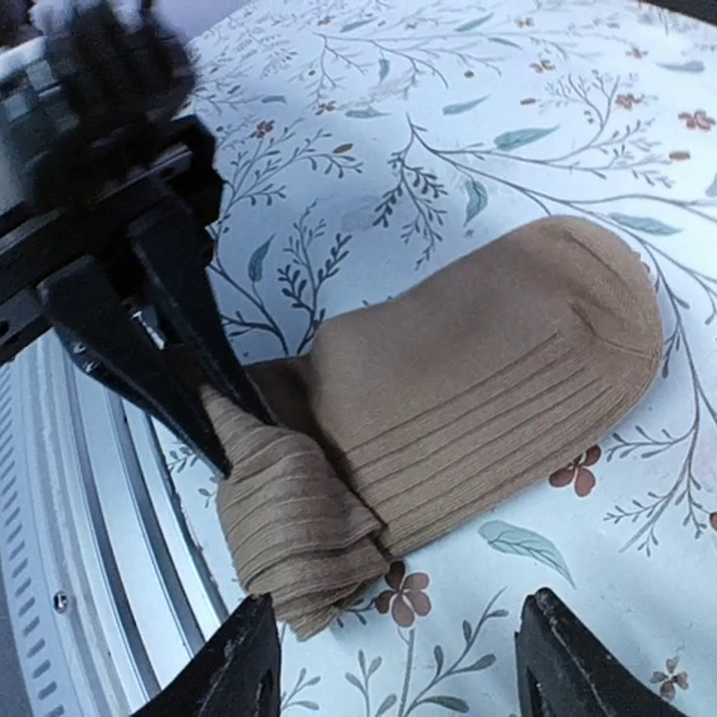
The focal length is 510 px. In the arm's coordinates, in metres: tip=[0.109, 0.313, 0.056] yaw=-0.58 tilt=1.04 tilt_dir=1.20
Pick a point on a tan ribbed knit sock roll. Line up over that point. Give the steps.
Tan ribbed knit sock roll: pixel (444, 396)
Going straight down, the gripper lands at: (454, 621)
Gap right in the picture ≈ 0.005 m
Gap up in the picture ≈ 0.064 m
Picture right, in the arm's axes = (cos(yaw), sin(yaw)) = (cos(-0.58), sin(-0.58)) = (0.836, -0.548)
Picture up, in the arm's axes = (-sin(yaw), cos(yaw)) = (0.548, 0.836)
Move = gap right * picture right + gap up * picture up = 0.005 * (0.836, -0.548) + 0.064 * (0.548, 0.836) = (0.039, 0.051) m
New position = tip + move = (0.109, 0.313) + (0.039, 0.051) = (0.148, 0.364) m
Distance to move = sqrt(0.039^2 + 0.051^2) = 0.064 m
Lined up before the move (within 0.02 m)? 0.064 >= 0.02, so no
